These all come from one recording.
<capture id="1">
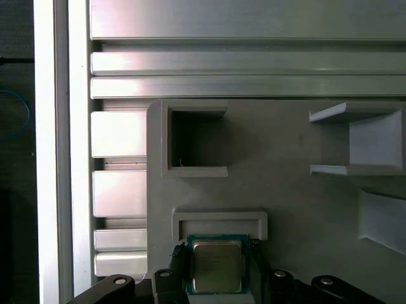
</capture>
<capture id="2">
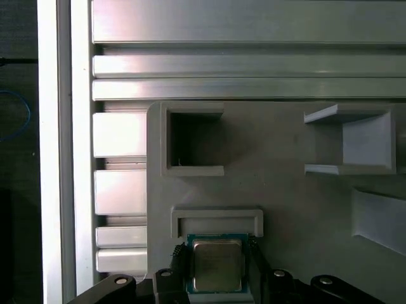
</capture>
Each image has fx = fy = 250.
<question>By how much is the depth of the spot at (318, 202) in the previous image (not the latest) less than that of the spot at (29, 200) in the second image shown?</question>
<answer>82.0 centimetres.</answer>
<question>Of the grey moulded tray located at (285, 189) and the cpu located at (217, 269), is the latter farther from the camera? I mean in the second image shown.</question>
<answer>No.</answer>
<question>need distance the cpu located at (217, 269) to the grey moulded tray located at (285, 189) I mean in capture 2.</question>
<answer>6.9 centimetres.</answer>
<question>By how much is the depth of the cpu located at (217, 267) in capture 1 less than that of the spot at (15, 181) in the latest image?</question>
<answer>83.8 centimetres.</answer>
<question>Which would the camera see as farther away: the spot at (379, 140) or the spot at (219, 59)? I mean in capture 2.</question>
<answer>The spot at (219, 59).</answer>
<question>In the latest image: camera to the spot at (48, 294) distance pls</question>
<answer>17.1 centimetres.</answer>
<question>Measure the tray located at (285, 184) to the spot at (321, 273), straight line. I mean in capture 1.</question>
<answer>6.6 centimetres.</answer>
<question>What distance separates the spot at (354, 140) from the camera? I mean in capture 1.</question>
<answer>16.3 centimetres.</answer>
